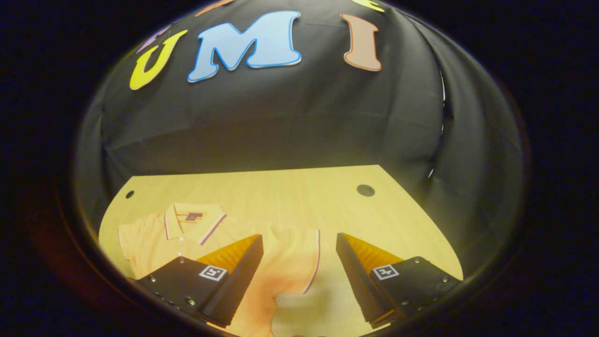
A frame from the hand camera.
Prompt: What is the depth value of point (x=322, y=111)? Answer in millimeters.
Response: It's roughly 403 millimeters from the lens.

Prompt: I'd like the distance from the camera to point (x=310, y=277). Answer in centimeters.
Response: It's 18.2 centimeters away.

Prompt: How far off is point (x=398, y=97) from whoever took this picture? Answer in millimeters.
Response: 393 millimeters, roughly.

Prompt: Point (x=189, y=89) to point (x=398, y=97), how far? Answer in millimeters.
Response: Best guess: 700 millimeters.

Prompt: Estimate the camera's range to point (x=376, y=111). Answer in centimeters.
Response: About 42.0 centimeters.

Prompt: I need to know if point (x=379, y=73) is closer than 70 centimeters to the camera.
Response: Yes

